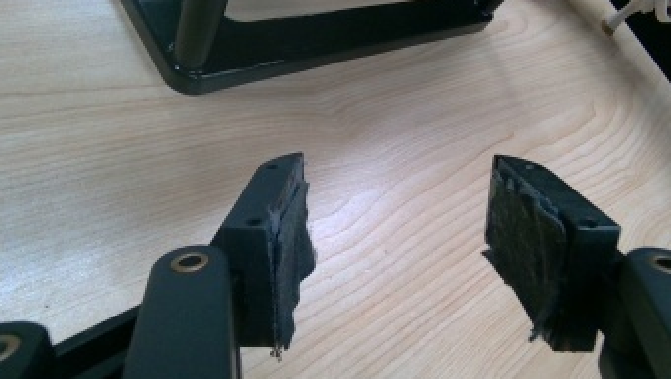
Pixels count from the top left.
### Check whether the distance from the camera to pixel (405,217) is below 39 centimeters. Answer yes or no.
yes

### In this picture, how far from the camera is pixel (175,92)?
20.4 centimeters

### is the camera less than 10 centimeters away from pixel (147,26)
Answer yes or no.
no

